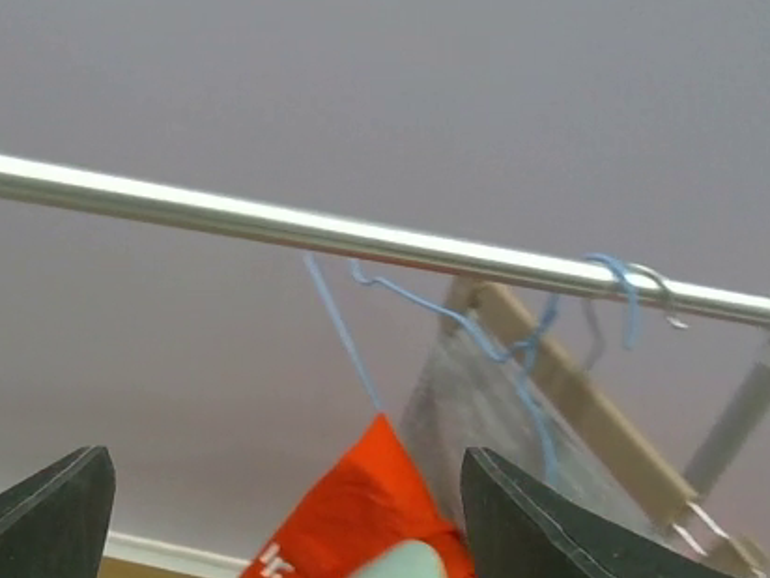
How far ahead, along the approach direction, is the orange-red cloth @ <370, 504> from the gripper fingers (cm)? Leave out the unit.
19.0

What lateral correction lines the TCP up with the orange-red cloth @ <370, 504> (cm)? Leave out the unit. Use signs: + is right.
4.7

